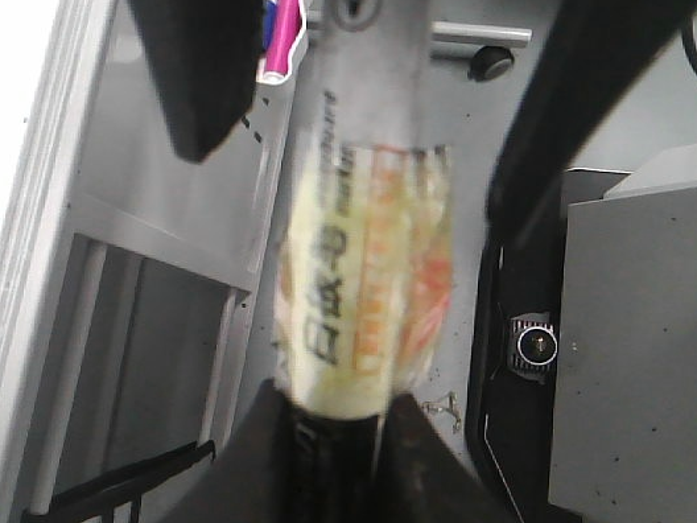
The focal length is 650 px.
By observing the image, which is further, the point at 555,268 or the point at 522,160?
the point at 555,268

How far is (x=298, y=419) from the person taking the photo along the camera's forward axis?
0.099 metres

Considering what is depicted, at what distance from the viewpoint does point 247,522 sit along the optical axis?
2.83 inches

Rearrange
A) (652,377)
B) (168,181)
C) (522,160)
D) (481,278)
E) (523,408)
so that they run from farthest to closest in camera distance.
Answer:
(481,278)
(523,408)
(652,377)
(168,181)
(522,160)

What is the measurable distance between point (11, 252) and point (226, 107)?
169 millimetres

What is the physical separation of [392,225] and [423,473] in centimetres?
3.2

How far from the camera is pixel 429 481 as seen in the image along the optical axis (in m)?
0.081

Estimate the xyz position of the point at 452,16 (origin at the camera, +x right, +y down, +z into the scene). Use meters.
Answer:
(0.168, -0.397, 1.052)

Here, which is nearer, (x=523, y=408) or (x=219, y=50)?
(x=219, y=50)

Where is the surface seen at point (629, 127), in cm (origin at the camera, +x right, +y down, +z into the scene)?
(44.0, -21.1, 103.2)

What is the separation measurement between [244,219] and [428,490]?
547 mm

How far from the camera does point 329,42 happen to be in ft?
0.269

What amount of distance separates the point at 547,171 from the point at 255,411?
5.4 cm

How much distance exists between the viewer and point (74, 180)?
237 mm

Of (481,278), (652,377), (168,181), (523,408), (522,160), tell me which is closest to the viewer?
(522,160)

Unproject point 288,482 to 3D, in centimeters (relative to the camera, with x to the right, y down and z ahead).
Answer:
(-0.9, 3.1, 9.4)

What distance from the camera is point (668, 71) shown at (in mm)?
1040

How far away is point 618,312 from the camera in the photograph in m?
0.682

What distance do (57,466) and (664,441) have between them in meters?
0.495

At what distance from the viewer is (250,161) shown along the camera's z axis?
0.611 meters

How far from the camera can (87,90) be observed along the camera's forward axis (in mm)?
239

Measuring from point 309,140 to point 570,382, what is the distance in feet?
2.443

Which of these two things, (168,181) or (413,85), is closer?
(413,85)
